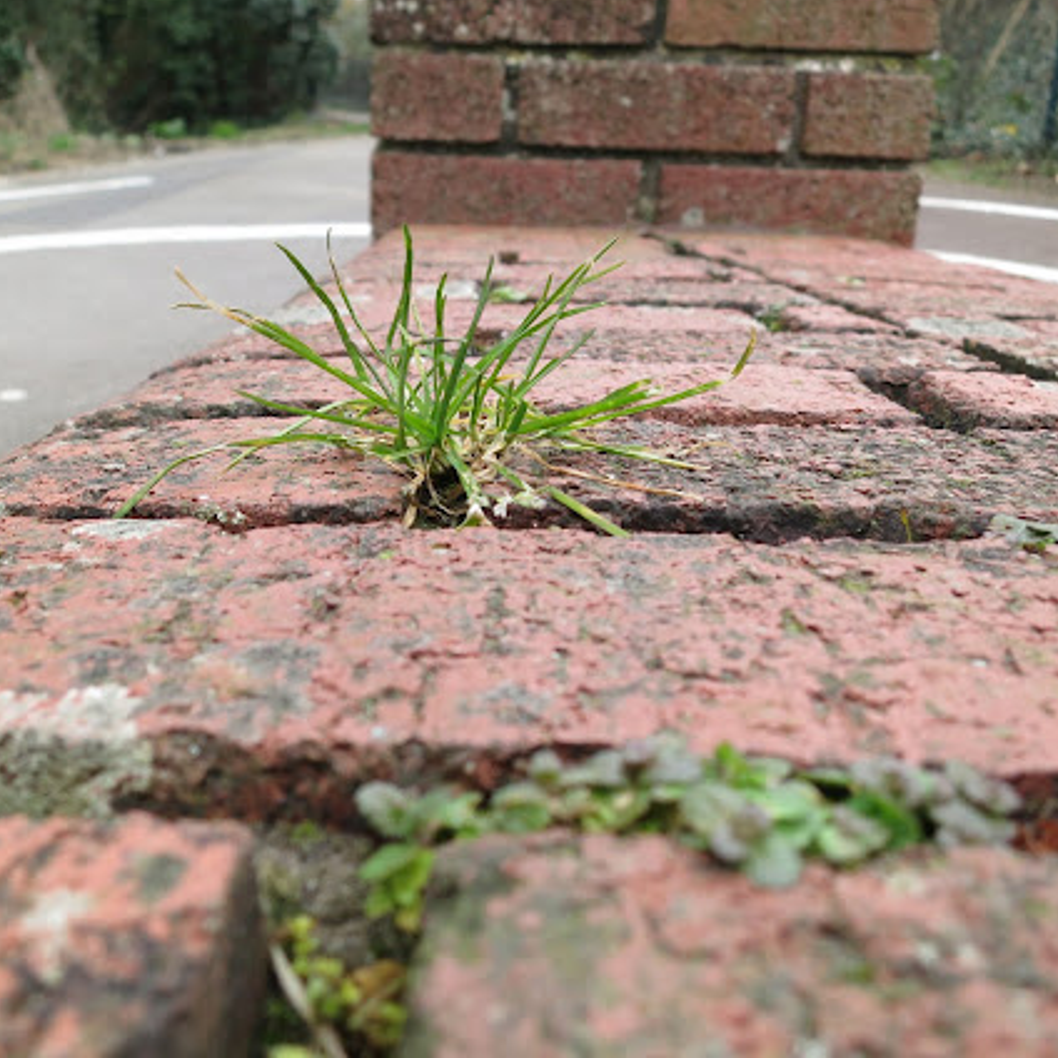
between the red brick seen at (702,497) and the small green weed seen at (687,812) which is further from camera Answer: red brick
Work out how long the tuft of grass seen at (452,400) is. Measure in mm. Number only. Answer: 98
What's the span of the small green weed seen at (687,812) along its longest direction? Measure in mm. Number only. Answer: 75
